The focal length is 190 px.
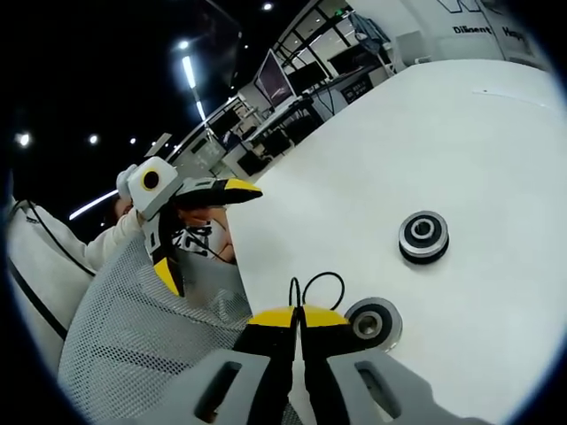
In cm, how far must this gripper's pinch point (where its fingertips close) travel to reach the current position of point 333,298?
4.0

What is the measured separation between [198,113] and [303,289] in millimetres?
5679

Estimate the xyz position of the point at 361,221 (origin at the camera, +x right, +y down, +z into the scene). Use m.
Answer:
(0.073, 0.004, 0.191)

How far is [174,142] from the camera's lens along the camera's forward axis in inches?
172.45

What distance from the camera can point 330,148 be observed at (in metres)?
0.384

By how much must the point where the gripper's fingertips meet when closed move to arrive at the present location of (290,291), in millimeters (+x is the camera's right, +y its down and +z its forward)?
(-6, 13, 53)

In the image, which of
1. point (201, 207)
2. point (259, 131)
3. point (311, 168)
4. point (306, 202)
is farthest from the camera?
point (259, 131)

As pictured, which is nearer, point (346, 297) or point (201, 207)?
point (346, 297)

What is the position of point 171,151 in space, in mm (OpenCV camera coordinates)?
(-3560, -1939, 4451)

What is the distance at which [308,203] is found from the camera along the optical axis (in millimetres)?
283

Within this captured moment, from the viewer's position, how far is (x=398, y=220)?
161mm

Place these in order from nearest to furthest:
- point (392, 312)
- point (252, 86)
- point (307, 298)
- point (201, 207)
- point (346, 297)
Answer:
point (392, 312) < point (346, 297) < point (307, 298) < point (201, 207) < point (252, 86)

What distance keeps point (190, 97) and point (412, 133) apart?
15.787 ft

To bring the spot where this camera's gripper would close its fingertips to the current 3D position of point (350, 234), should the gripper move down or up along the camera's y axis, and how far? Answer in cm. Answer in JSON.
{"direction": "up", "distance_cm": 4.4}

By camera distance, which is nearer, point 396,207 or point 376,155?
point 396,207

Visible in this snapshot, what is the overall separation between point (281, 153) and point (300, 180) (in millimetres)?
3437

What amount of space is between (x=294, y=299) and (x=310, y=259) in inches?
1.87

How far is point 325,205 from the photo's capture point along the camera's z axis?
0.250 meters

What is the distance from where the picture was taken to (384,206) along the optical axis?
183 millimetres

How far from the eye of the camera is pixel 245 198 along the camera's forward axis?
0.216 meters

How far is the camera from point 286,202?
0.331 m

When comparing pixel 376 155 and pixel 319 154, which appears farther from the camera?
pixel 319 154

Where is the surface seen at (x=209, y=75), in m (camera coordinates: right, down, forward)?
(-1.816, -3.115, 2.937)

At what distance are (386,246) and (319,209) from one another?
119 mm

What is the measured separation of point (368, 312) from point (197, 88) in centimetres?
454.2

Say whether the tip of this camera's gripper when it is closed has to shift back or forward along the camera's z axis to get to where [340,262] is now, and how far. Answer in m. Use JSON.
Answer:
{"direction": "forward", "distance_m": 0.047}

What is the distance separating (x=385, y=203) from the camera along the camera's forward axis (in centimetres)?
18.5
